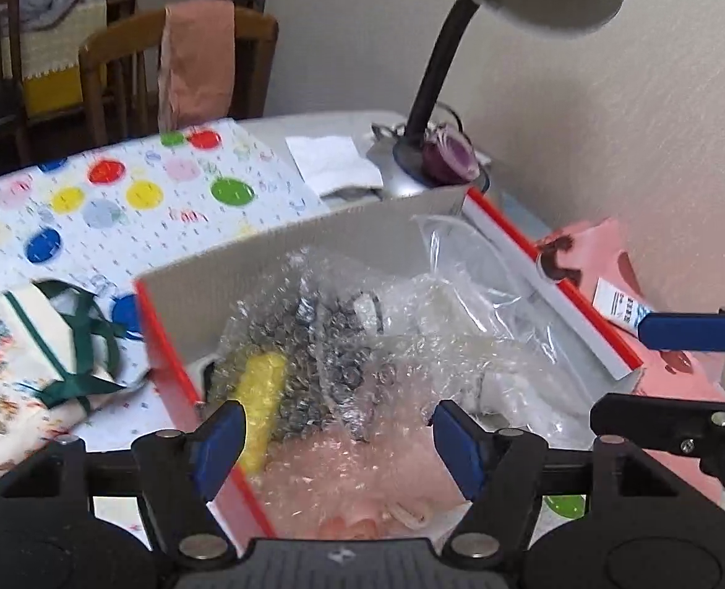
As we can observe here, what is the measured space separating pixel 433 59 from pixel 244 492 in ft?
1.52

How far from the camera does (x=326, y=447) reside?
238 millimetres

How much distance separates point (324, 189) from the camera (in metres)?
0.48

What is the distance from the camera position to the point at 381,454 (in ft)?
0.76

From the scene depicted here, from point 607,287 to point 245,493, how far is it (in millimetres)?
456

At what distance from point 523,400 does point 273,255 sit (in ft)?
0.57

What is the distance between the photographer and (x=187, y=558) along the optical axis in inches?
2.07

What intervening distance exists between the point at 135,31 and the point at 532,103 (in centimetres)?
71.6

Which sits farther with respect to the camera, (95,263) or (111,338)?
(95,263)

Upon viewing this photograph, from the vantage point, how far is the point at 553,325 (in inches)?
13.27

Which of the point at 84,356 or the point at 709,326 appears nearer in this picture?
the point at 709,326

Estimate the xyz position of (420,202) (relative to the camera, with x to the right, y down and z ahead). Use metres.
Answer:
(0.045, -0.071, 0.349)

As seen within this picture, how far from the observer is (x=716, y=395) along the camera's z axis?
427mm

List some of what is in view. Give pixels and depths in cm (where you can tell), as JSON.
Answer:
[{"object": "pink cloth", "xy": [370, 481], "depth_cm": 23.0}, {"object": "clear plastic bag", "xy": [493, 296]}, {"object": "red-rimmed cardboard box", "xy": [172, 357], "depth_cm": 20.4}, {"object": "polka-dot tablecloth", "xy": [67, 209], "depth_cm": 37.8}, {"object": "Christmas-print cloth bag", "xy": [5, 382], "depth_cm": 23.7}]

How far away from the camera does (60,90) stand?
1318 mm

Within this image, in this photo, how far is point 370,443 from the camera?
0.774 ft

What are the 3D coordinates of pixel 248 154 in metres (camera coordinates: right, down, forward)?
(-0.128, -0.160, 0.499)
